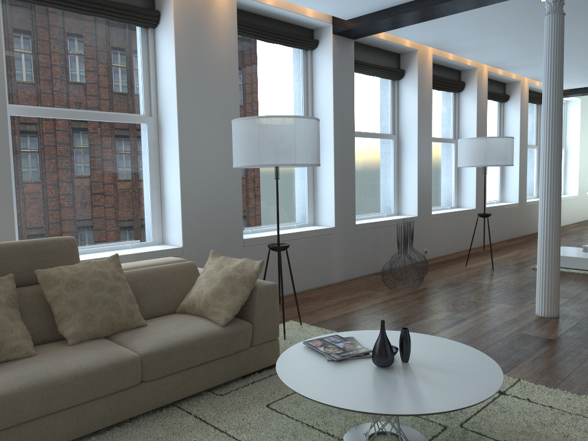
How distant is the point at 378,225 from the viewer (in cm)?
663

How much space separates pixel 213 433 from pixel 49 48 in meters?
3.21

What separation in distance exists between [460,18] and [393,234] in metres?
2.77

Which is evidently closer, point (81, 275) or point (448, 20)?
point (81, 275)

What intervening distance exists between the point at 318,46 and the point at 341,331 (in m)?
3.43

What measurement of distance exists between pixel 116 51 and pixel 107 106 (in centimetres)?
48

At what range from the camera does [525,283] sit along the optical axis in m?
5.86

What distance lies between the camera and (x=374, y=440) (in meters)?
2.42

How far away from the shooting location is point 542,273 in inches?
177

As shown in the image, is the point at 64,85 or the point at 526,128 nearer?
the point at 64,85

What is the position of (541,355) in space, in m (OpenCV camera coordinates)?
(1.73, 0.94, 3.57)

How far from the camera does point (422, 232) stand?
7416 mm

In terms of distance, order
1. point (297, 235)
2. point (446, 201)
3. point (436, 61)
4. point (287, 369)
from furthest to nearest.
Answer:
1. point (446, 201)
2. point (436, 61)
3. point (297, 235)
4. point (287, 369)

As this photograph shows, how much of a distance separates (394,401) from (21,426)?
1.64 meters

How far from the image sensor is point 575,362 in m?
3.43

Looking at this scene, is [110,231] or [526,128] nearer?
[110,231]

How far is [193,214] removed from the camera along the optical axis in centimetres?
459

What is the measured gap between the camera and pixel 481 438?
2.43 metres

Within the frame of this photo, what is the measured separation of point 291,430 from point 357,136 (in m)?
4.80

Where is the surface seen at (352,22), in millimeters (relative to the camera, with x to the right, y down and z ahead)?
(642, -2177, 5605)

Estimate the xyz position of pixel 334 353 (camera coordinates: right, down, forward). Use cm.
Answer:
(20, 64, 246)

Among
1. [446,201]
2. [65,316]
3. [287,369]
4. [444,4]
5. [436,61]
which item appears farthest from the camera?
[446,201]

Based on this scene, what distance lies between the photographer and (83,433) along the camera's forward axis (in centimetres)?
247
